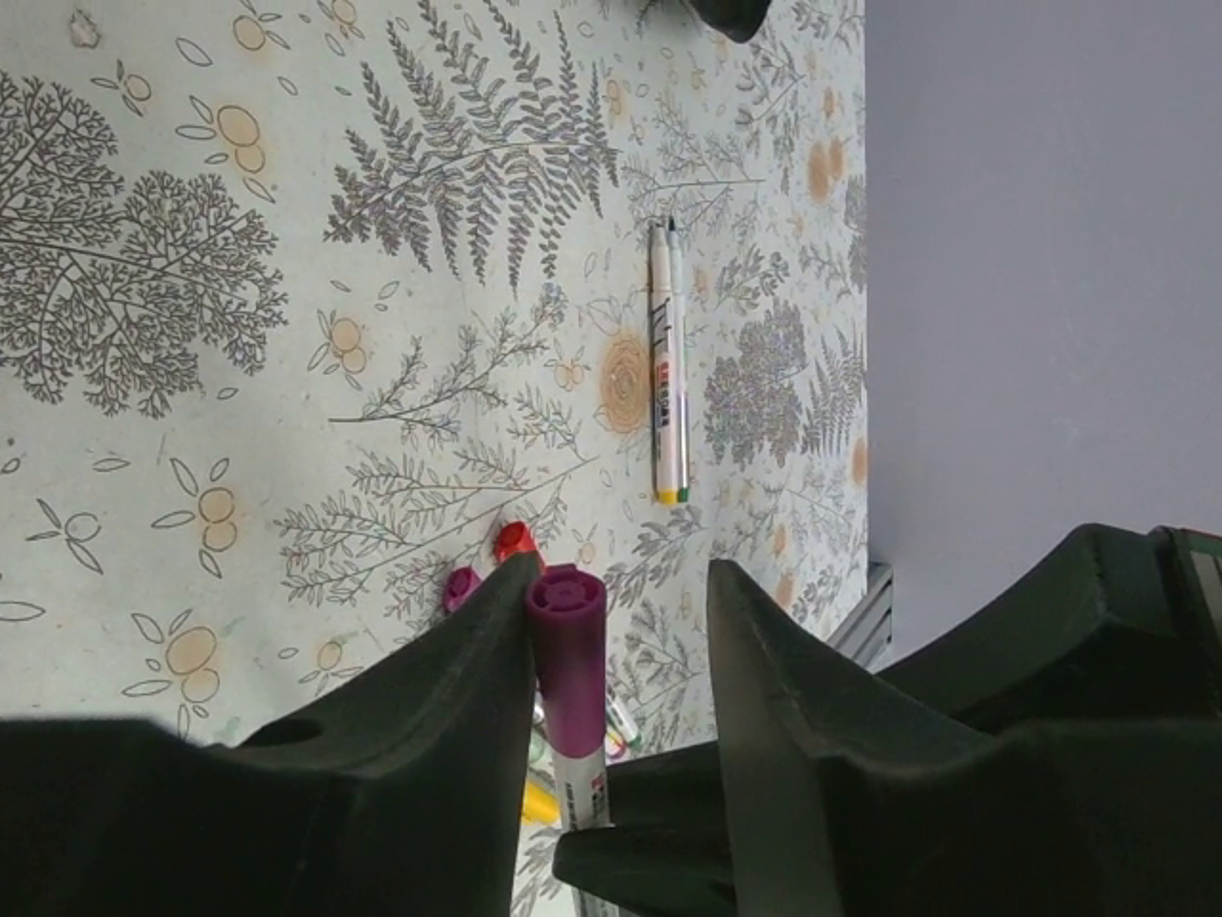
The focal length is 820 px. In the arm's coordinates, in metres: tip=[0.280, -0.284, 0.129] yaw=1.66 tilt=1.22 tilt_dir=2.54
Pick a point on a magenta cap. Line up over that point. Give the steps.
Magenta cap: pixel (566, 593)
Where the gripper would land: (628, 570)
Error right in the picture ≈ -0.024 m
Error up in the picture ≈ 0.001 m
Picture right, in the arm's axes = (cos(yaw), sin(yaw)) = (cos(1.66), sin(1.66)) = (-0.089, 0.996)
Picture up, in the arm's axes = (-sin(yaw), cos(yaw)) = (-0.996, -0.089)
Move = error right × picture right + error up × picture up = -0.024 × (-0.089, 0.996) + 0.001 × (-0.996, -0.089) = (0.001, -0.024) m
Goal = tip + move = (0.280, -0.284) + (0.001, -0.024) = (0.281, -0.308) m
Distance to move = √(0.001² + (-0.024)²) = 0.024 m
Lined up already (within 0.02 m)? 0.024 ≥ 0.02, so no
